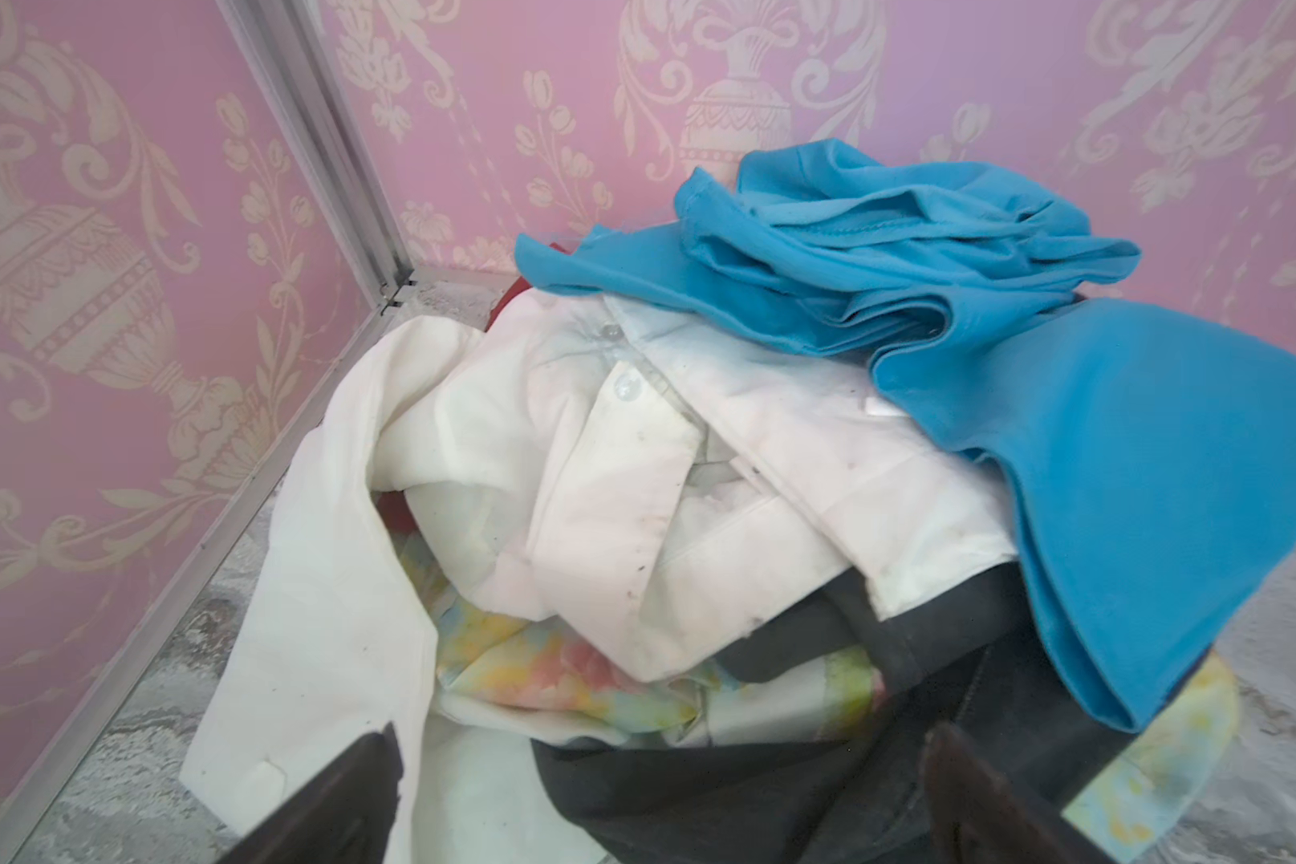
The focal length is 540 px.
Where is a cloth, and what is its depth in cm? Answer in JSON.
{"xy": [1161, 434], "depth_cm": 18.8}
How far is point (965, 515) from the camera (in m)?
0.18
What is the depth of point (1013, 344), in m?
0.23
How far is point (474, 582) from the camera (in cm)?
27.3
